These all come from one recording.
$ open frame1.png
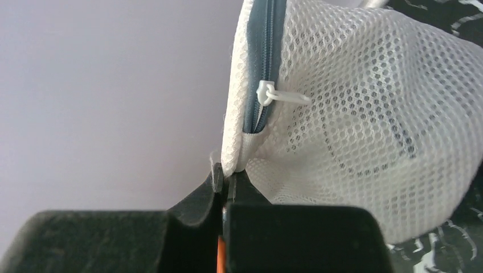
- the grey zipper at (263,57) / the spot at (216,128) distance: 387 mm.
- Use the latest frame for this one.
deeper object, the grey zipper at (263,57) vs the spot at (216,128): The spot at (216,128).
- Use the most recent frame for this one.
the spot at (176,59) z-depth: 349 mm.
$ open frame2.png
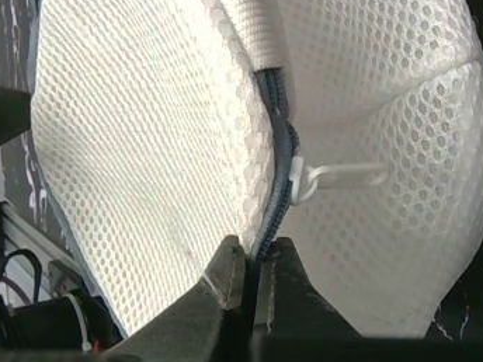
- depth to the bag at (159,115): 171 mm.
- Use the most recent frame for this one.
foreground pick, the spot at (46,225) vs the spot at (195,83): The spot at (195,83).
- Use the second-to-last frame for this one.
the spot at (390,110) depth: 147 mm.
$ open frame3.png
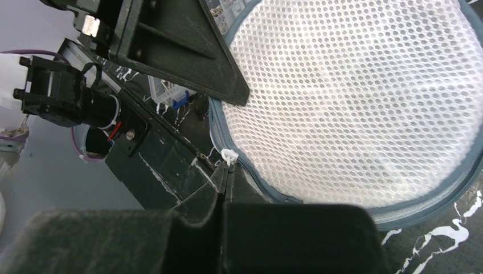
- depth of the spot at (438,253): 218 mm.
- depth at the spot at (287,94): 170 mm.
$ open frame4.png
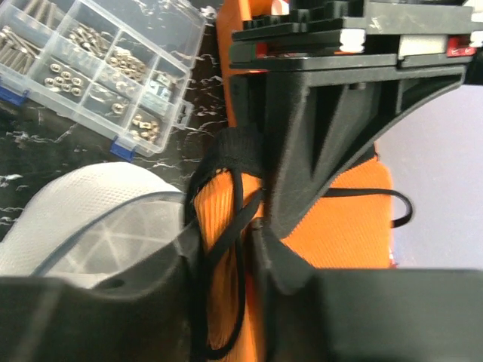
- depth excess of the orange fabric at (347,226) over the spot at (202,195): 57 mm.
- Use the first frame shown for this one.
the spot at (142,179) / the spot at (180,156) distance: 125 mm.
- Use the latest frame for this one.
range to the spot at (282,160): 133 mm.
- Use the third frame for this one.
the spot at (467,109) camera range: 125 mm.
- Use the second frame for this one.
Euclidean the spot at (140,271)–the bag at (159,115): 60 mm.
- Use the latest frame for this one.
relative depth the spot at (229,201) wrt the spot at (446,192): -533 mm.
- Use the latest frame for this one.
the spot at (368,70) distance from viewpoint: 126 mm.
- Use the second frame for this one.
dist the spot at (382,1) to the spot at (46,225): 559 mm.
